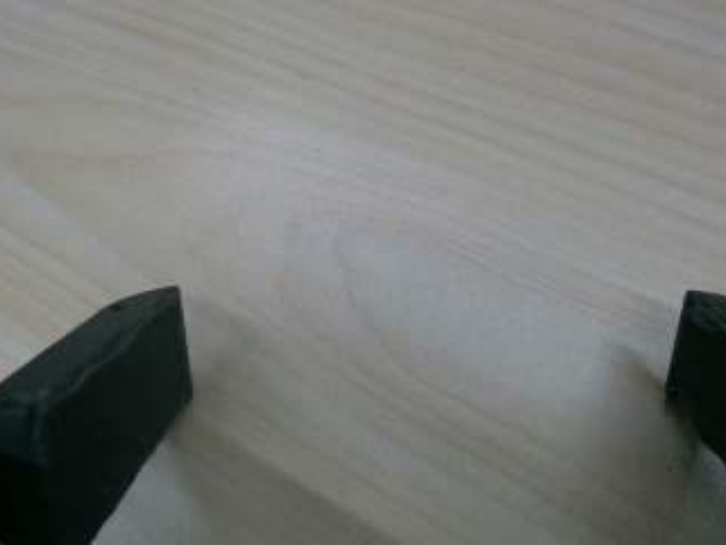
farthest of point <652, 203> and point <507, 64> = Point <507, 64>.
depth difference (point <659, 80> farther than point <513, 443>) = 3.9 cm.
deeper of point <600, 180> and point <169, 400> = Point <600, 180>.
